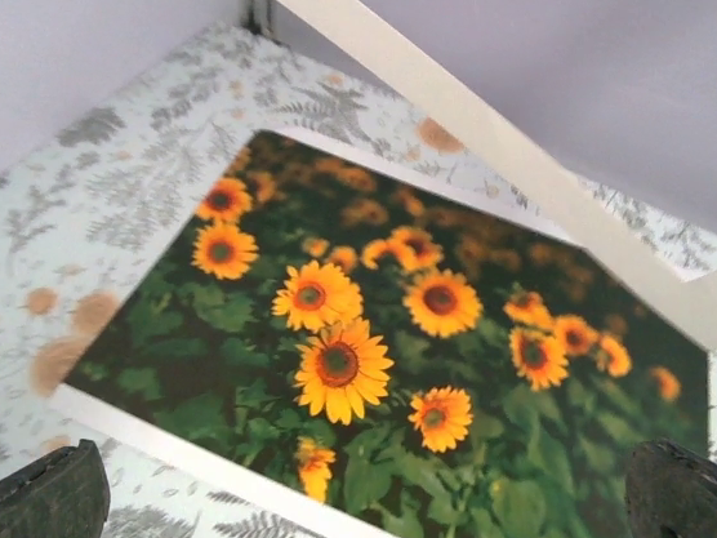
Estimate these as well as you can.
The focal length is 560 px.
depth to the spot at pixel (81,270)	38.7cm.
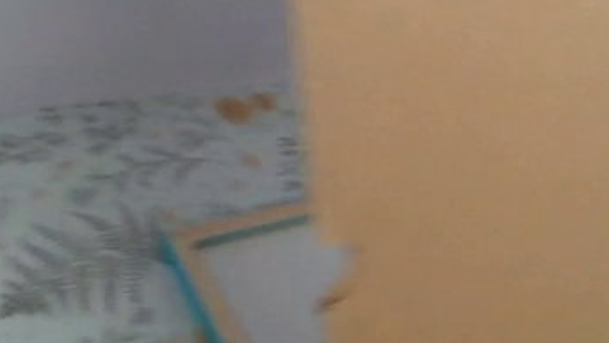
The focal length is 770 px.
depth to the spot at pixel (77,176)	63.7cm.
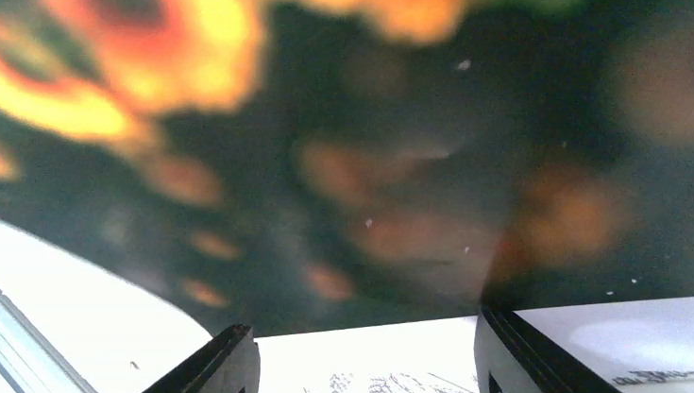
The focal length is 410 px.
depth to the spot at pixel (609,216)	7.9cm.
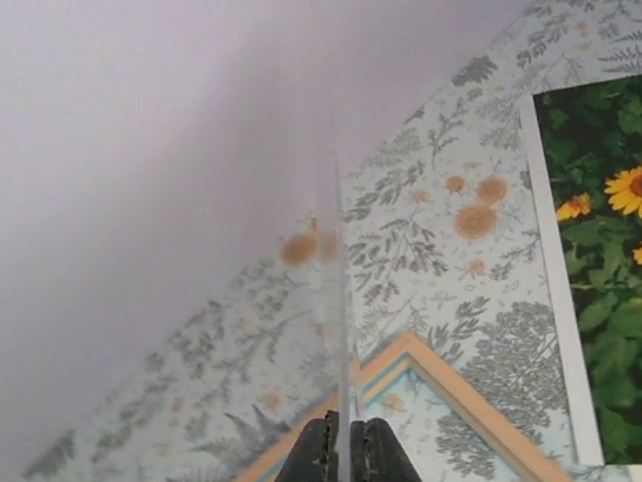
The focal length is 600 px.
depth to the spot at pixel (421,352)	48.8cm.
